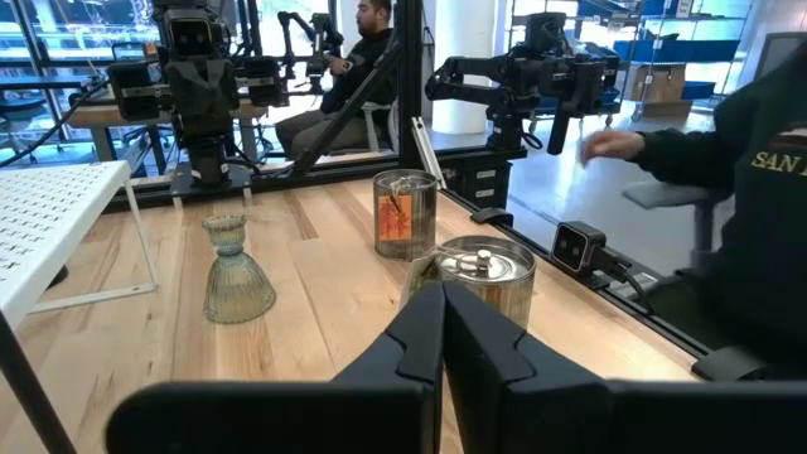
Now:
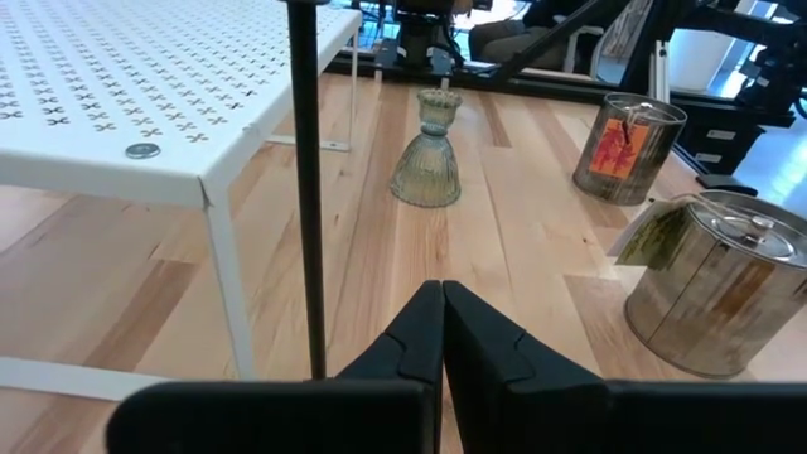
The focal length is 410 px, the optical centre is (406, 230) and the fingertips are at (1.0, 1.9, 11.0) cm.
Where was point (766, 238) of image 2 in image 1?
[491, 264]
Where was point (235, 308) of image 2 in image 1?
out of view
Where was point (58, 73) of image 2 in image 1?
out of view
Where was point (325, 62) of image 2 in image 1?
[90, 222]
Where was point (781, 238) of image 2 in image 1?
[502, 259]
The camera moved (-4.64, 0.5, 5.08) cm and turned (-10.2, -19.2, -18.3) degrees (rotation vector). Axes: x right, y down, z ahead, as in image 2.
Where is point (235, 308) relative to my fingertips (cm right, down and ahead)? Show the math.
Match in image 1: out of view, so can't triangulate
Depth by eye: about 16.2 cm
Right of the camera = (x - centre x) * depth / focal length = (235 - 406) * 16.2 / 410 = -6.8 cm
Down from the camera = (y - centre y) * depth / focal length = (308 - 230) * 16.2 / 410 = 3.1 cm
Offset = (right, down, depth) - fingertips = (-6.8, 3.1, 16.2) - (1.0, 1.9, 11.0) = (-7.8, 1.2, 5.2) cm
Between the fingers? no
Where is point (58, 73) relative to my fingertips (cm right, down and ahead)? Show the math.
Match in image 1: out of view, so can't triangulate
Depth by eye: about 19.7 cm
Right of the camera: about -17.0 cm
Down from the camera: about -7.7 cm
Offset = (right, down, depth) - fingertips = (-17.0, -7.7, 19.7) - (1.0, 1.9, 11.0) = (-18.0, -9.6, 8.7) cm
Between the fingers? no
